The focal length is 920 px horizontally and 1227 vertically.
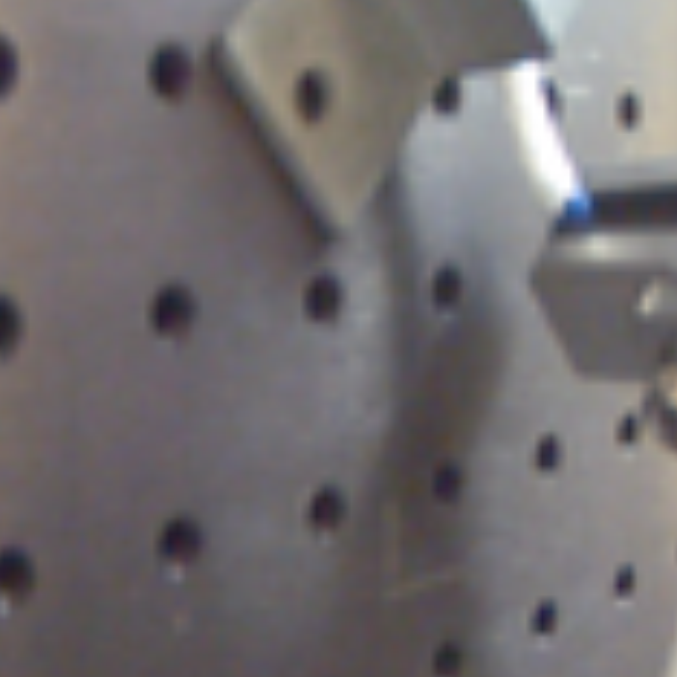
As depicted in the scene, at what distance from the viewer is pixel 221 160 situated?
0.408ft

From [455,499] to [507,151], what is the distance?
46 mm

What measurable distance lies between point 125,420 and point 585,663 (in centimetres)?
10.4

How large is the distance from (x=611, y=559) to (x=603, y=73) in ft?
0.239

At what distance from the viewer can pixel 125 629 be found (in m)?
0.120

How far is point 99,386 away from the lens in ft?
0.382

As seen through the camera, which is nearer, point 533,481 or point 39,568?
point 39,568

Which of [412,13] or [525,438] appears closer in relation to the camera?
[412,13]

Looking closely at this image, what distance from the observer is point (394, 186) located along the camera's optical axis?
14.1 centimetres

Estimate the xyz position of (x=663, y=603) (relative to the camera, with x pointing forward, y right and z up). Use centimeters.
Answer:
(19.0, 7.1, -4.5)

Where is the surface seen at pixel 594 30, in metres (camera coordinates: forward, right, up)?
(0.166, 0.049, 0.044)

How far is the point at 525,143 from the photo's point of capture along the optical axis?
14.6 cm

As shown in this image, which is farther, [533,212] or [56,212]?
[533,212]

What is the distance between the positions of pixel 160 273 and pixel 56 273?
15 mm

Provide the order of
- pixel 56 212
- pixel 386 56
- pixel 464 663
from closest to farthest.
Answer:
1. pixel 56 212
2. pixel 386 56
3. pixel 464 663

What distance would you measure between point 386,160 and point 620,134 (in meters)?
0.061

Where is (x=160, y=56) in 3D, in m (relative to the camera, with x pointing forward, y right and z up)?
(0.127, -0.026, 0.030)

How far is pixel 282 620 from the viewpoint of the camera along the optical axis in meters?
0.134

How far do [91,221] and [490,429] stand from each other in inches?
2.95

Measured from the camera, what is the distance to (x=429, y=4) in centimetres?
13.2

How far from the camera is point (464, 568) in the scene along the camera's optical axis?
0.155 meters

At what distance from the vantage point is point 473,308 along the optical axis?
0.152 meters

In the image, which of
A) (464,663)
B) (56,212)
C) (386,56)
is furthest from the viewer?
(464,663)
